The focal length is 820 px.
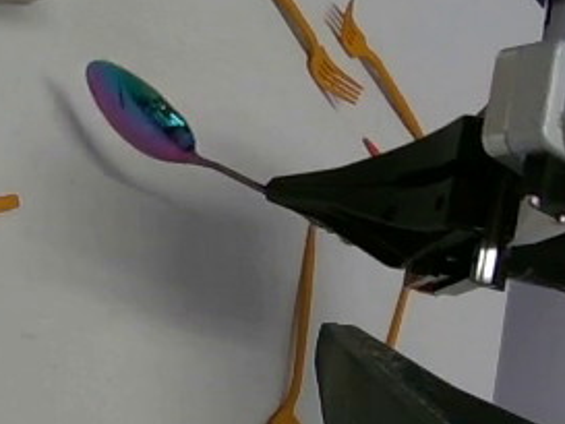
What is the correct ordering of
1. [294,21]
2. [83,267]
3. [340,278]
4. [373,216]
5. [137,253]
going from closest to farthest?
1. [373,216]
2. [83,267]
3. [137,253]
4. [294,21]
5. [340,278]

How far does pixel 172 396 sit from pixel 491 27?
0.499m

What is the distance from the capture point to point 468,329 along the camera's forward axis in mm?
770

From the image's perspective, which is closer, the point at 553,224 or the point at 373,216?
the point at 553,224

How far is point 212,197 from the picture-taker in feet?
1.642

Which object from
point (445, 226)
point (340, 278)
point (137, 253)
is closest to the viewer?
point (445, 226)

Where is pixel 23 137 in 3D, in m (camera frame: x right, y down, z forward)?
(-0.128, -0.037, 0.390)

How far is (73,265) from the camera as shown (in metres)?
0.414

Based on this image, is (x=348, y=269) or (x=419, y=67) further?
(x=419, y=67)

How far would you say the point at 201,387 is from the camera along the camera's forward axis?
49.1 centimetres

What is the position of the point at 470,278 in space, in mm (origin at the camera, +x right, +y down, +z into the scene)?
(76, 28, 357)

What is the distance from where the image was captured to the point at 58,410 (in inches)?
15.96

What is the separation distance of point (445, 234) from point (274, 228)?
19.9cm

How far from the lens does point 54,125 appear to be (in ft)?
1.329

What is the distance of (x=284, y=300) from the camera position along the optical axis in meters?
0.556

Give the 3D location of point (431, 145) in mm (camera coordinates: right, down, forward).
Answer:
(63, -28, 375)

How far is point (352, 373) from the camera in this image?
0.433ft

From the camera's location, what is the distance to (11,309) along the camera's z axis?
1.257ft

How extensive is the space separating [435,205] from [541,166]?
69 millimetres

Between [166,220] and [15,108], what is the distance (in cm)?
11.8

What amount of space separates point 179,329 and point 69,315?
0.083 m

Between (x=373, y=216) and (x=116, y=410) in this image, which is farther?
(x=116, y=410)

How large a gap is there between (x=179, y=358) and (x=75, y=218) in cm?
11.4
